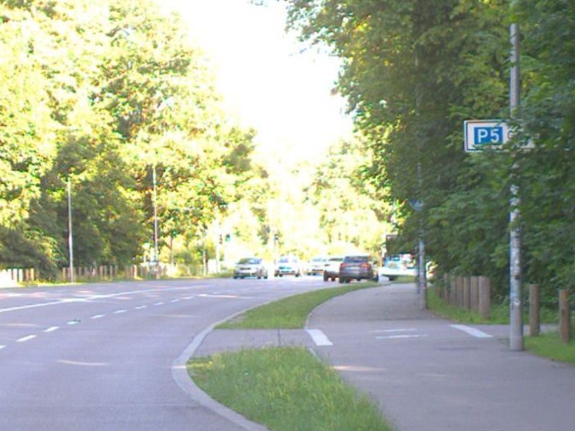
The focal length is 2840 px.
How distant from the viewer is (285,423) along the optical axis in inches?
954

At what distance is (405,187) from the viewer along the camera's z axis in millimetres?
77903

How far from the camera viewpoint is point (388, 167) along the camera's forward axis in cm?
7467

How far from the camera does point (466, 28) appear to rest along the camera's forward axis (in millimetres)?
60966
